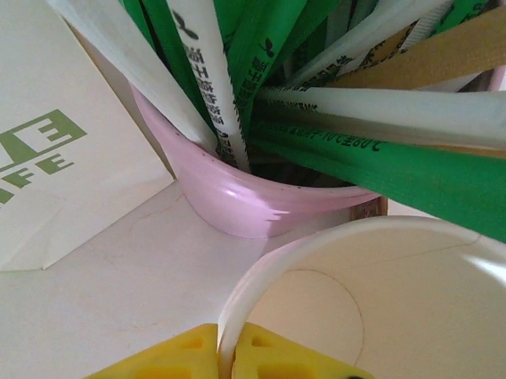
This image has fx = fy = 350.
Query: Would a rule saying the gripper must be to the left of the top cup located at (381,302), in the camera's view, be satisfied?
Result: yes
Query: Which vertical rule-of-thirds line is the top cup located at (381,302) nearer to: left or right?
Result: right
